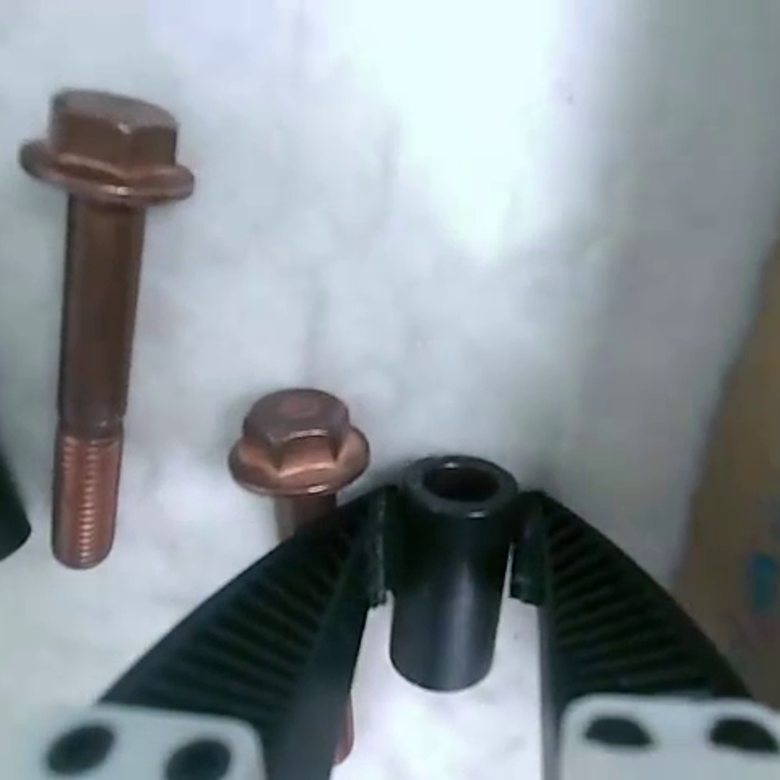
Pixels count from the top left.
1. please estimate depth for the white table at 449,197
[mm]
approximately 94mm
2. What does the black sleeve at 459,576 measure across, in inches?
approximately 0.7in
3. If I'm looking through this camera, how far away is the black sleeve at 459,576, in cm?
approximately 10.8cm
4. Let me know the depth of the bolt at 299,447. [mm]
approximately 100mm
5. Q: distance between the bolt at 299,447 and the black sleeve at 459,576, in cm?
approximately 3.0cm
